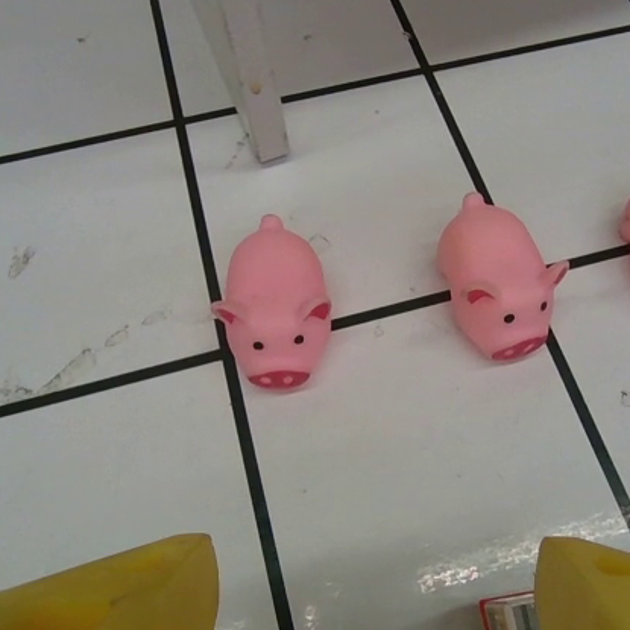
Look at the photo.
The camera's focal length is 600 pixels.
Q: how far are the fingertips from the pink-topped toy at column 274, row 311? Use a full sentence.
Measured at the fingertips, my distance to the pink-topped toy at column 274, row 311 is 9.0cm.
In the wrist camera image, does the gripper need to move up or down to point straight at the small blocky toy at column 494, row 267? Use a full sentence.
To line up on the small blocky toy at column 494, row 267, the camera view shows the gripper should go up.
How much does the wrist need to advance for the fingertips to be even with the small blocky toy at column 494, row 267? Use a full sentence.
To be level with the small blocky toy at column 494, row 267, the gripper must still advance 9.6cm.
What's the lateral misalignment of the small blocky toy at column 494, row 267 relative to the jaws? Use a full sentence.
The lateral move that lines the hand up with the small blocky toy at column 494, row 267 is 3.4cm to the right.
